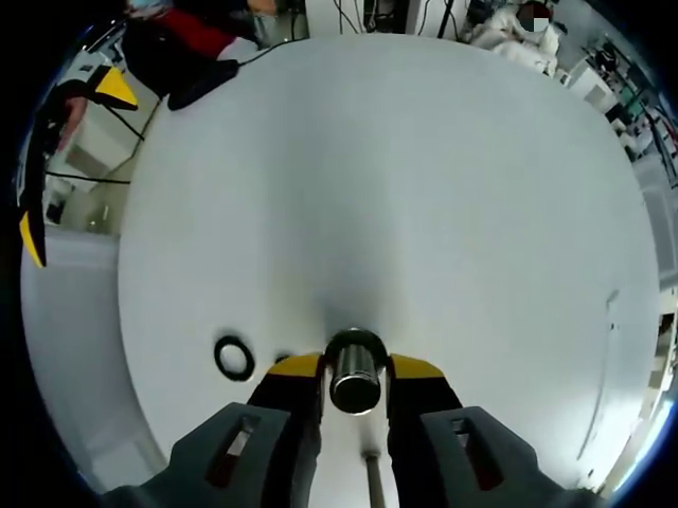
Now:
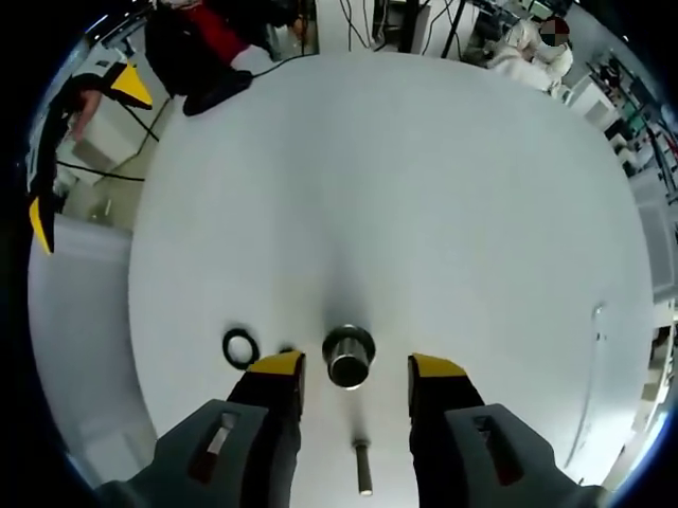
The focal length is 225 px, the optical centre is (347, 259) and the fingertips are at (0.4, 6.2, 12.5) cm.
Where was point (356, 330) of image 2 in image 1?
[363, 334]
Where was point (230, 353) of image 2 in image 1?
[222, 362]
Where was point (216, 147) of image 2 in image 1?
[201, 140]
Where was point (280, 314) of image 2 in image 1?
[274, 319]
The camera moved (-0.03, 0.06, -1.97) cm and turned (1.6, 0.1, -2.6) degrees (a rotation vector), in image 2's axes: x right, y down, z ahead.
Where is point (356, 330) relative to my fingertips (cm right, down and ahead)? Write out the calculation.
Match in image 1: (363, 334)
Lens distortion: small
With the camera's turn undone = (363, 334) rotated by (-1.6, -0.1, 2.6) degrees = (359, 342)
Disparity in y = 342 - 330 = 12 px
Pixels from centre = 342 - 259 = 83 px
Depth = (focal length * move down - pixels from centre * move ahead) / disparity = (225 * 0.06 - 83 * (-1.97)) / 12 = (13.5 - (-163.51)) / 12 = 177.01 / 12 = 14.8 cm
Right of the camera = (x - centre x) * depth / focal length = (356 - 347) * 14.8 / 225 = 0.6 cm
Down from the camera = (y - centre y) * depth / focal length = (330 - 259) * 14.8 / 225 = 4.7 cm
From the fingertips = (right, down, depth) - fingertips = (0.6, 4.7, 14.8) - (0.4, 6.2, 12.5) = (0.2, -1.5, 2.3) cm
Is that point where the fingertips would close? no
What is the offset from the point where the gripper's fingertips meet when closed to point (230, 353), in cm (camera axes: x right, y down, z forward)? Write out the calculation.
Match in image 1: (222, 362)
Lens distortion: too large to triangulate
Depth ~ 15.4 cm
Right of the camera ~ -9.5 cm
Down from the camera ~ 7.6 cm
From the fingertips = (right, down, depth) - fingertips = (-9.5, 7.6, 15.4) - (0.4, 6.2, 12.5) = (-9.9, 1.4, 2.9) cm
Is that point where the fingertips would close? no
